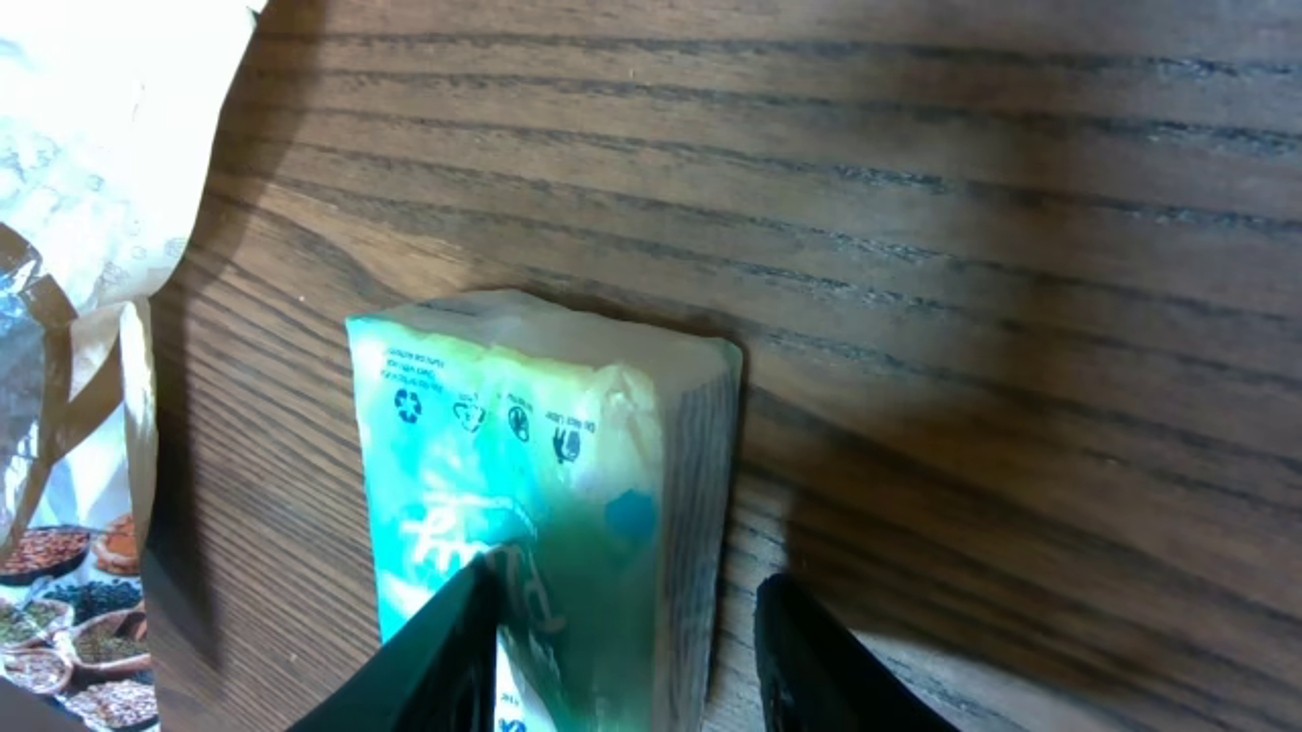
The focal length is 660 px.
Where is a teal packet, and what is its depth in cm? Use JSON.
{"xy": [550, 413], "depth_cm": 7.8}
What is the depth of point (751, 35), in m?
0.082
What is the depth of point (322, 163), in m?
0.119
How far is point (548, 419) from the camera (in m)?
0.078
